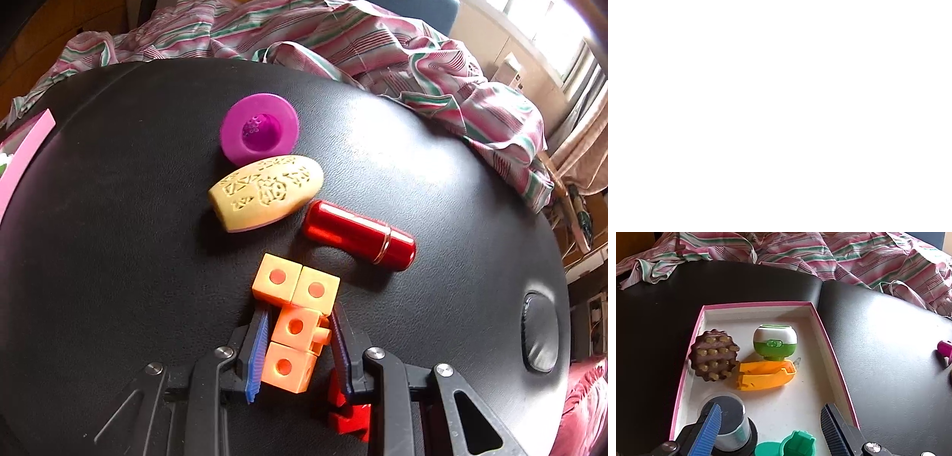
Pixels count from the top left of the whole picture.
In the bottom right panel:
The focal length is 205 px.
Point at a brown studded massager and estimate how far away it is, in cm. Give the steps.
Pixel: (714, 359)
Endpoints: (700, 377), (727, 333)
Apparent size = sqrt((727 - 700)^2 + (377 - 333)^2) = 52 px
Real size ≈ 6.2 cm
Depth = focal length * real size / apparent size = 205 * 6.2 / 52 = 24.4 cm
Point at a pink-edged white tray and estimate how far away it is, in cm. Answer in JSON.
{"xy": [817, 383], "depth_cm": 26.0}
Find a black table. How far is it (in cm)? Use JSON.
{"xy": [622, 336], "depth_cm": 32.6}
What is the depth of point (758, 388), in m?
0.244
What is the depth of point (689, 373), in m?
0.248
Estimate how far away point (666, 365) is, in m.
0.285
